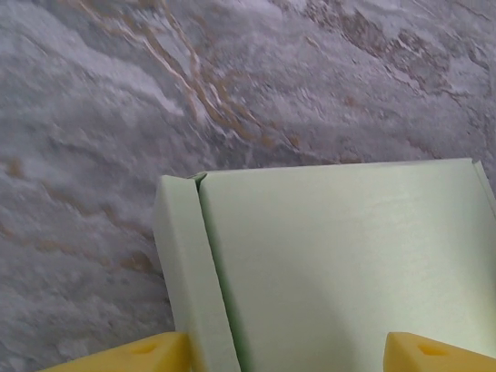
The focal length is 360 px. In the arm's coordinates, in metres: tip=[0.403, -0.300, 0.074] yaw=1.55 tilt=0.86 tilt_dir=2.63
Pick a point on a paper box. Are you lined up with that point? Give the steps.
Paper box: at (294, 267)
Going straight down, the gripper lands at: (284, 351)
Offset right in the image ≈ 0.005 m
Offset up in the image ≈ 0.023 m
Image right, in the arm's axes = (cos(yaw), sin(yaw)) = (cos(1.55), sin(1.55)) = (0.021, 1.000)
Image up, in the arm's axes = (-sin(yaw), cos(yaw)) = (-1.000, 0.021)
Move = offset right × image right + offset up × image up = 0.005 × (0.021, 1.000) + 0.023 × (-1.000, 0.021) = (-0.023, 0.005) m
New position = tip + move = (0.403, -0.300) + (-0.023, 0.005) = (0.380, -0.295) m
Distance to move = √((-0.023)² + 0.005²) = 0.024 m
Lined up (within 0.02 m)? 0.024 ≥ 0.02, so no
